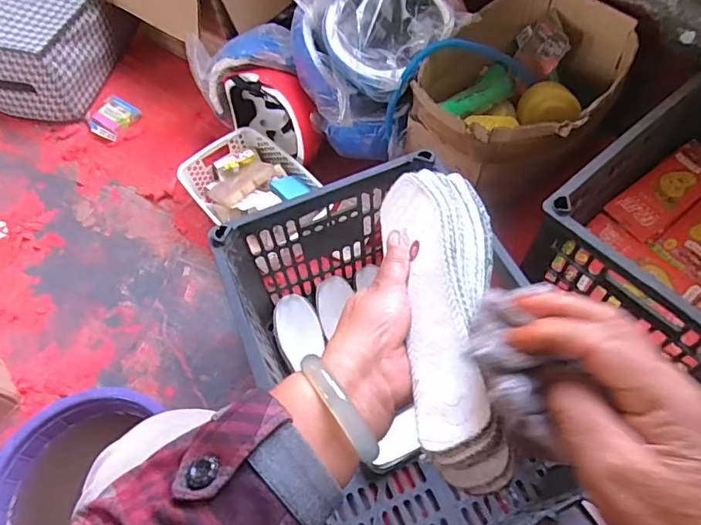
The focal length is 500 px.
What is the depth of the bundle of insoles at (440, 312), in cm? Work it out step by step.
Endpoints: (430, 170), (460, 489)
Actual size ≈ 21.5 cm
Size in the image = √((460 − 430)² + (489 − 170)²) = 320 px
Depth = focal length × actual size / size in the image = 500 × 21.5 / 320 = 33.6 cm
